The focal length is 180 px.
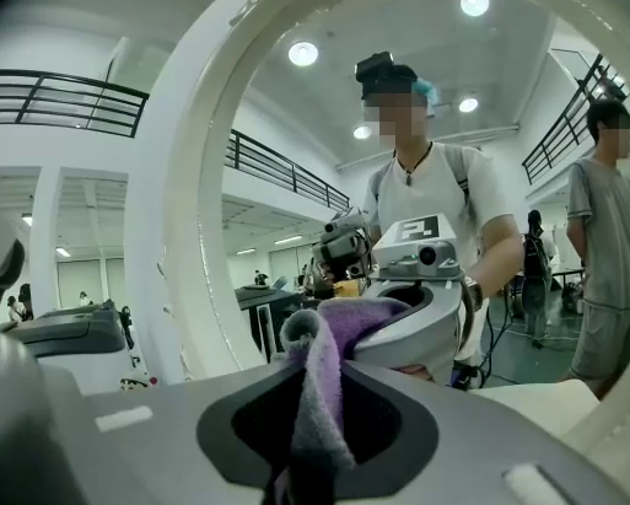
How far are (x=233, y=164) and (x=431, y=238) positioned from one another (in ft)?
11.15

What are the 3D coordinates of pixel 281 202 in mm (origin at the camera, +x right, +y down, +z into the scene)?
(-660, -1007, 3664)

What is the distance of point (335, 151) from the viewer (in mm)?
5541

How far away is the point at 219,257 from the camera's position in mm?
217

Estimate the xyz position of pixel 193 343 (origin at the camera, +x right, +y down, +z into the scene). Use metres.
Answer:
(-0.128, 0.092, 0.162)

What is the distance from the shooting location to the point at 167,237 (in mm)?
205

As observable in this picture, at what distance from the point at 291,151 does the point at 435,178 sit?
4.44m

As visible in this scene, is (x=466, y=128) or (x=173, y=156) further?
(x=466, y=128)

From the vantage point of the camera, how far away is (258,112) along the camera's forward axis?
345.2cm

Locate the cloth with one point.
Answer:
(322, 360)

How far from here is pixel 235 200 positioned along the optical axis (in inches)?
116.04

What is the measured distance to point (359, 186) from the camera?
5760mm

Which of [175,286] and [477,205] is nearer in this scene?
[175,286]

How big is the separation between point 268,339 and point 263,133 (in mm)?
4061

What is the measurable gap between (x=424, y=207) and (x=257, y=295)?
75.1cm

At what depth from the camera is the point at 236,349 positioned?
17.8 cm

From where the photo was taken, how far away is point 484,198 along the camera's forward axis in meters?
0.33

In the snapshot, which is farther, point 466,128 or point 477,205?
point 466,128

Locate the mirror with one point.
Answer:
(300, 146)
